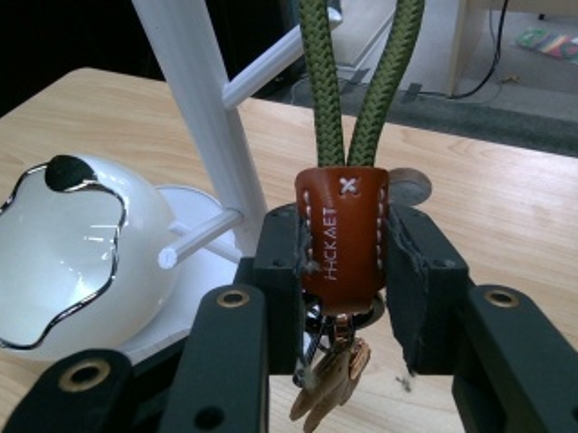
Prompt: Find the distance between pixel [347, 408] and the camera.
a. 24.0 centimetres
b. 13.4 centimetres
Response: a

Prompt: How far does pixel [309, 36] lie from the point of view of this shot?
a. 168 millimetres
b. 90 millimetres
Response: b

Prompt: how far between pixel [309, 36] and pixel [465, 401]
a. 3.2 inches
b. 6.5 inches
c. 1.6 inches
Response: a

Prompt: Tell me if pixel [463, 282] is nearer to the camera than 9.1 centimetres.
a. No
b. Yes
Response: b

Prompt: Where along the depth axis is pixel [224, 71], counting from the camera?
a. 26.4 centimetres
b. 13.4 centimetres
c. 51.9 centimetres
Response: b

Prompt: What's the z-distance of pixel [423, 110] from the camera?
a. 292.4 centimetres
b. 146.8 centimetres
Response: b

